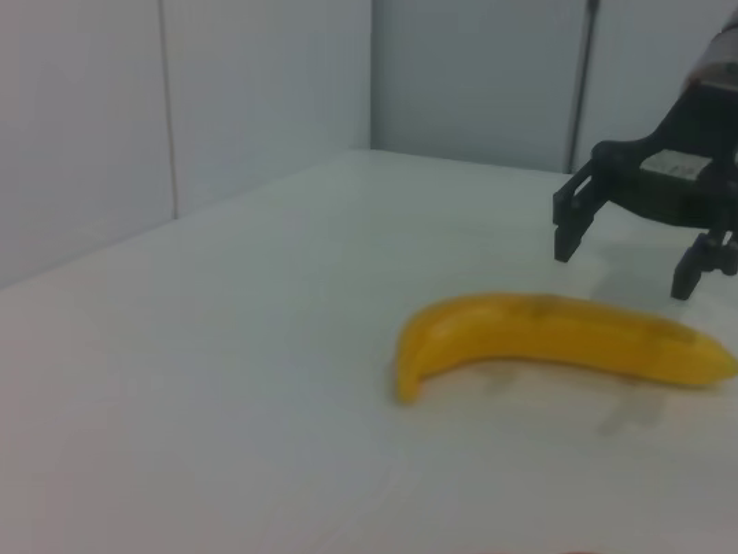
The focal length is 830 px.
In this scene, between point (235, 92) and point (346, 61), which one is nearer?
point (235, 92)

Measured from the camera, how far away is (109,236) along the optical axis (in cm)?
68.0

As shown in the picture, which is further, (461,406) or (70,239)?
(70,239)

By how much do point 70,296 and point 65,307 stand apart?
0.020m

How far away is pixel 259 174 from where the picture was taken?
34.24 inches

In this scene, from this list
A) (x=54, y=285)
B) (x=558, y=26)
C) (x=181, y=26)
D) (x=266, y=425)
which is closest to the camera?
(x=266, y=425)

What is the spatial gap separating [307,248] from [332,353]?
19.8 centimetres

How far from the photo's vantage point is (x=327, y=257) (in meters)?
0.670

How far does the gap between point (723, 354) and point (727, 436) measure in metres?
0.059

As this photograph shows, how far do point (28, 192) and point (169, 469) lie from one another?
0.299m

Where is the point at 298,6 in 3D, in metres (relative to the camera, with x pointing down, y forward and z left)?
(-0.286, 0.886, 0.075)

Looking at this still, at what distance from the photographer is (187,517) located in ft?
1.159

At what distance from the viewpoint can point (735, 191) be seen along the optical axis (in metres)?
0.460

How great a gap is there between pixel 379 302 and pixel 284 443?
19.0 centimetres

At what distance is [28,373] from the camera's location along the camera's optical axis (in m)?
0.470

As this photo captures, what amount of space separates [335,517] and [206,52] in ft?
1.707

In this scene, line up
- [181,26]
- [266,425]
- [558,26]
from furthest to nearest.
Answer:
[558,26]
[181,26]
[266,425]

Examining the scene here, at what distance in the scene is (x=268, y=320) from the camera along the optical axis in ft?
1.798

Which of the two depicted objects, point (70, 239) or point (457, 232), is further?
point (457, 232)

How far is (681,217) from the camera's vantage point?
0.482 m

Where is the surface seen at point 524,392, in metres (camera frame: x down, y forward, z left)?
(0.064, 0.460, -0.085)

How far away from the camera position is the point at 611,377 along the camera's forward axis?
1.570 ft

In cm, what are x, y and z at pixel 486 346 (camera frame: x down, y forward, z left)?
(4.0, 48.3, -6.8)
